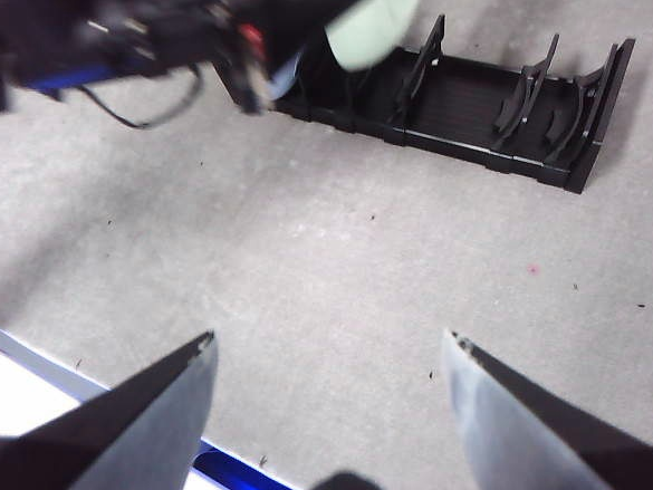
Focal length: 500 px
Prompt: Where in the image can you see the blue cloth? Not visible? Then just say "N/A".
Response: N/A

Prompt: How far back from the lens is the rack at x=498, y=99? (Unit: inches) Leave out the unit. Not visible? Then just say "N/A".
Response: 20.7

Prompt: Checking: how far is pixel x=16, y=111 from my camera right now? (Unit: inches) Leave out the unit.
Response: 27.2

Prompt: Locate the grey table with one point. Not visible? Then just say "N/A".
Response: x=342, y=249

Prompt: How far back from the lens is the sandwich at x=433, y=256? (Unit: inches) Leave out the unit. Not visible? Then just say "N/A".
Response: N/A

